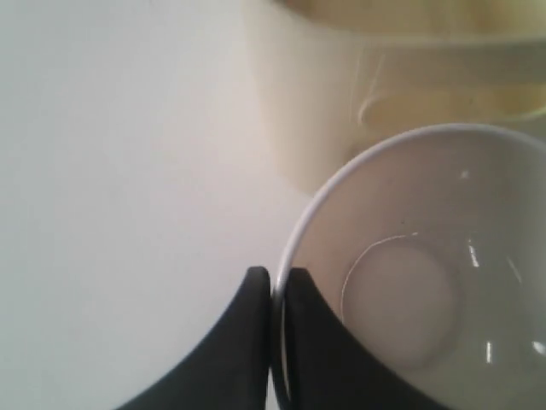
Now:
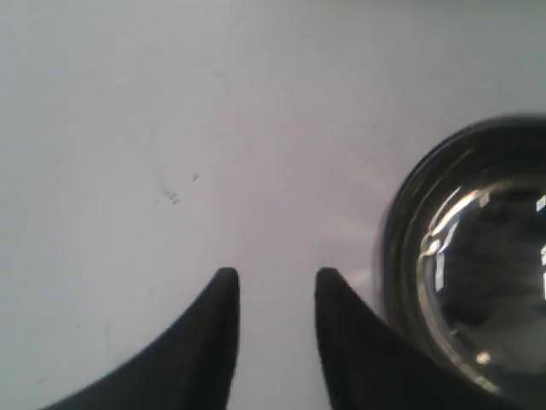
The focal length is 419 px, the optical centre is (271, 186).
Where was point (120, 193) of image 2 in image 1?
out of view
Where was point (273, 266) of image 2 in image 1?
out of view
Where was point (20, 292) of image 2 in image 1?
out of view
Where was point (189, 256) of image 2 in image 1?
out of view
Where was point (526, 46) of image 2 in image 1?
out of view
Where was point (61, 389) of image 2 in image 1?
out of view
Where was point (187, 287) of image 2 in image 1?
out of view
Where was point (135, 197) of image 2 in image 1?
out of view
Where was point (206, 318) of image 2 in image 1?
on the gripper
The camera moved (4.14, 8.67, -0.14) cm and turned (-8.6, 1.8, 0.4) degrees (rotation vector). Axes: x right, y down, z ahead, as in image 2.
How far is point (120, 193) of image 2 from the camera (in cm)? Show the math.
Match in image 1: out of view, so can't triangulate
Depth ≈ 23.4 cm
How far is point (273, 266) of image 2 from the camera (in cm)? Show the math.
Match in image 1: out of view, so can't triangulate
Depth ≈ 22.4 cm
